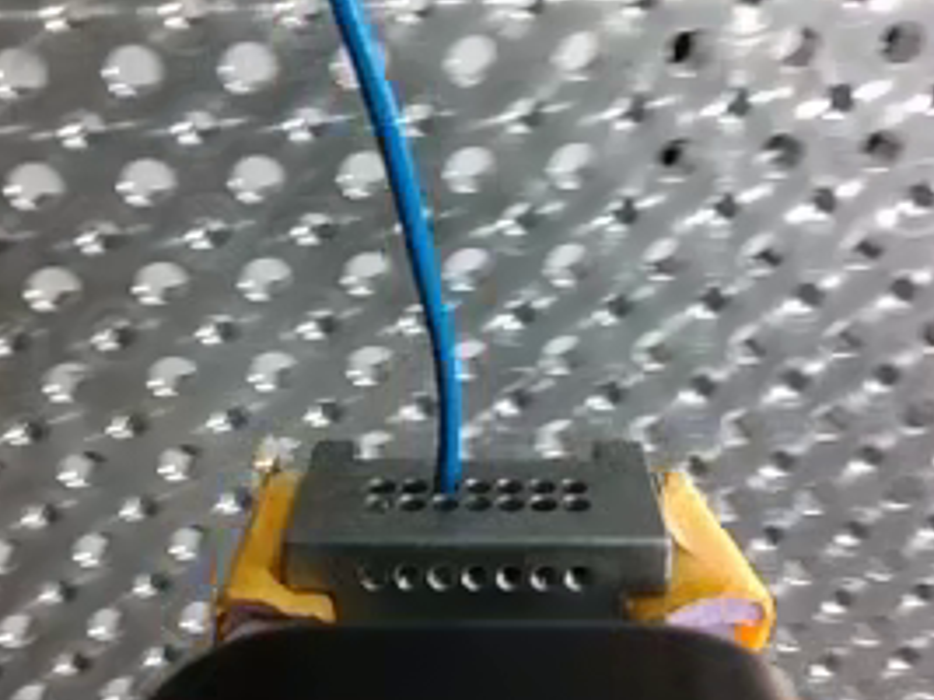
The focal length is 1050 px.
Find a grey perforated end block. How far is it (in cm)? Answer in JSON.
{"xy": [533, 547], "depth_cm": 11.0}
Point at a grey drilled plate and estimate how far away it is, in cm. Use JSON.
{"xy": [792, 155], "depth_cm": 20.2}
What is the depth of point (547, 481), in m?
0.121
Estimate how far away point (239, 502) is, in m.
0.226
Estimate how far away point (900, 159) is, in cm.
20.5
